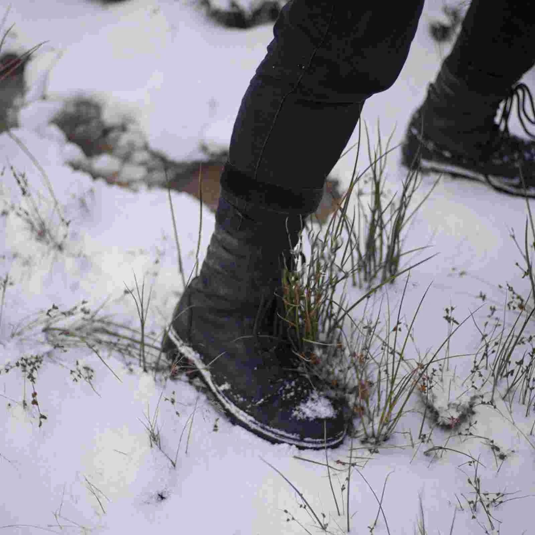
Q: Next: overall length of the black boot seen at (250, 334). Report lengths in millimetres. No need to be exact. Reply in plain English.
A: In real life, the black boot seen at (250, 334) is about 300 millimetres long.
Q: What distance separates the boot sole seen at (241, 414) from the black boot seen at (250, 334)? Report lengths in millimetres. No need to be exact. Reply in plain English.
A: The Euclidean distance from the boot sole seen at (241, 414) to the black boot seen at (250, 334) measures 96 millimetres.
Q: What is the depth value of the black boot seen at (250, 334)? Report lengths in millimetres. No need to be exact. Reply in plain English.
A: The camera is separated from the black boot seen at (250, 334) by 924 millimetres.
